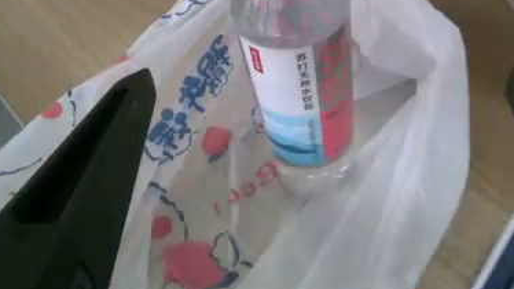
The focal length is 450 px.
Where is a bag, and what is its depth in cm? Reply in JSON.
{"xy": [253, 259], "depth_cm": 30.0}
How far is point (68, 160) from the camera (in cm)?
8.6
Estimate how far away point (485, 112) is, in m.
0.347
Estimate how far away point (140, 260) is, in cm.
30.1
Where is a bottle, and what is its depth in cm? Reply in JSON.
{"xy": [289, 3], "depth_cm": 19.9}
